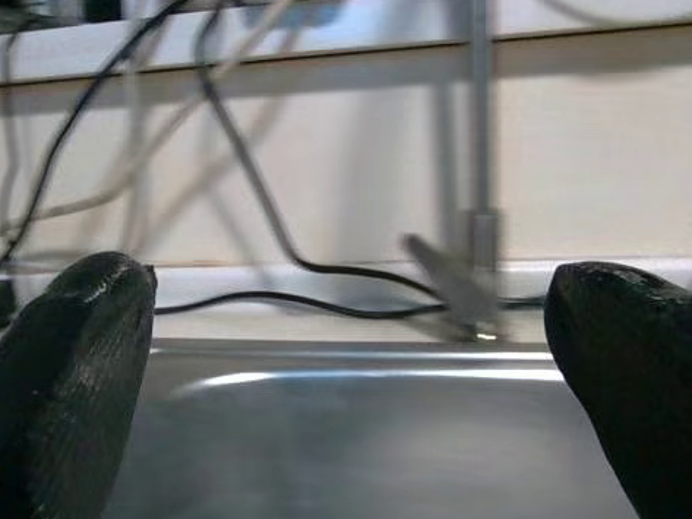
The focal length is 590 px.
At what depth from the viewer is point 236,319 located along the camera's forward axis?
461mm

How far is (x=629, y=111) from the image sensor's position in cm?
40.7

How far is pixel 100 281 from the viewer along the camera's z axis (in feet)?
0.265

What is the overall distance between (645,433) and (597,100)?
1.233 feet

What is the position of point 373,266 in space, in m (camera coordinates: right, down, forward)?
(0.021, 0.005, 0.467)

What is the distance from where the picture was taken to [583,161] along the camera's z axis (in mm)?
421

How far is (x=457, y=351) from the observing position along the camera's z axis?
0.389 meters

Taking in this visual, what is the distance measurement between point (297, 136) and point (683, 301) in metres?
0.384

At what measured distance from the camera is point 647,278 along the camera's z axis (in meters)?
0.087

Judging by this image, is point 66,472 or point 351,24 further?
point 351,24

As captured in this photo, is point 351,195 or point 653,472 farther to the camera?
point 351,195

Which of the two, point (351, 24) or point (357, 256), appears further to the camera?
point (357, 256)

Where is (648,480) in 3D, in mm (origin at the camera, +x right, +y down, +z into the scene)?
(39, 29, 81)

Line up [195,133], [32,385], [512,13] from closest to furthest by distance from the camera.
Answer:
1. [32,385]
2. [512,13]
3. [195,133]

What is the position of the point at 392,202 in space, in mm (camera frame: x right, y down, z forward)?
(34, -44, 449)

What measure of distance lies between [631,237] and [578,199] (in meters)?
0.047

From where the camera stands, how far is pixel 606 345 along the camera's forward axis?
0.287ft

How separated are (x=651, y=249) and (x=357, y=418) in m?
0.242

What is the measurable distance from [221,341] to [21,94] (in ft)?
0.852

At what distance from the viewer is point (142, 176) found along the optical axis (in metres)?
0.463

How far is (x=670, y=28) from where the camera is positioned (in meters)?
0.388

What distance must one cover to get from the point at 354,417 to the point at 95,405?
0.329 m

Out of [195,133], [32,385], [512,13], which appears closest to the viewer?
[32,385]
